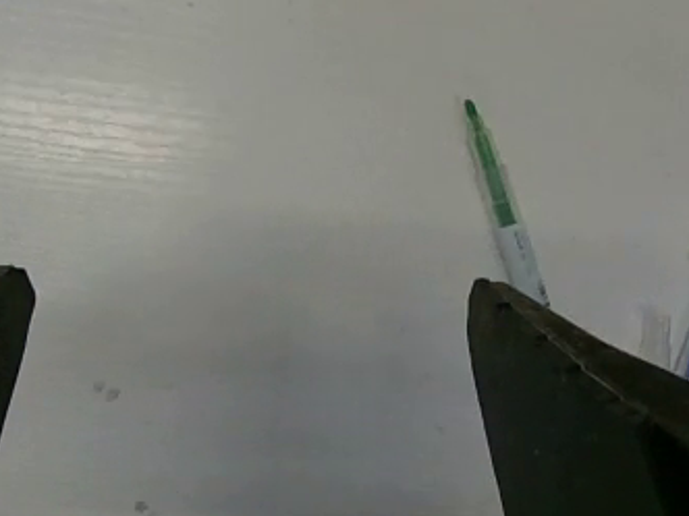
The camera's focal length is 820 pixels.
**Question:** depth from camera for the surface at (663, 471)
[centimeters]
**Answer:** 8.0 centimeters

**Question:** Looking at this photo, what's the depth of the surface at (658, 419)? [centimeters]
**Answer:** 8.7 centimeters

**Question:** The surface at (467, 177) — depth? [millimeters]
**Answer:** 285 millimeters

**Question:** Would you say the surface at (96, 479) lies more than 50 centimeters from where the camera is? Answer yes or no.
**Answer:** no

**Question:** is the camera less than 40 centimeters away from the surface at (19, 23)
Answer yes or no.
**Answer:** yes

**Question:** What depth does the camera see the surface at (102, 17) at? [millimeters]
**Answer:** 258 millimeters

